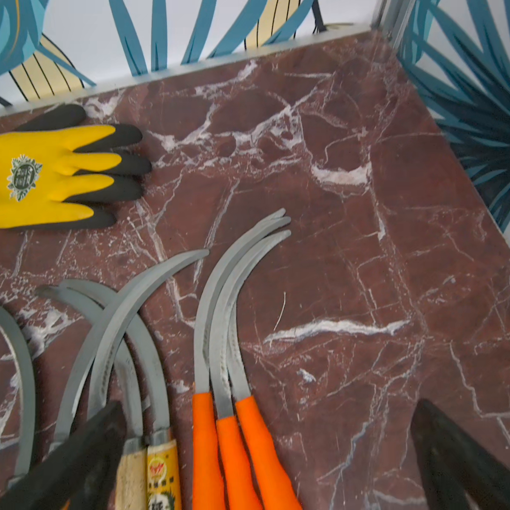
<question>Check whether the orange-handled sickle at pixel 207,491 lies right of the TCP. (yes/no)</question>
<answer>no</answer>
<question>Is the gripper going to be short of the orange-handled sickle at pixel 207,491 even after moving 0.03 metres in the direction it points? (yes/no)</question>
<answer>yes</answer>
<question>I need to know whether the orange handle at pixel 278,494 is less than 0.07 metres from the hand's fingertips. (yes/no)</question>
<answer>no</answer>
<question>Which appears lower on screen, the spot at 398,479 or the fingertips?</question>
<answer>the spot at 398,479</answer>
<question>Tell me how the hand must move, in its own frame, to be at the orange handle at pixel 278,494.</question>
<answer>0.007 metres to the right, then 0.147 metres down, then 0.047 metres forward</answer>
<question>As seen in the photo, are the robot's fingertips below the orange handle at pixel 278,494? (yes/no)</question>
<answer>no</answer>
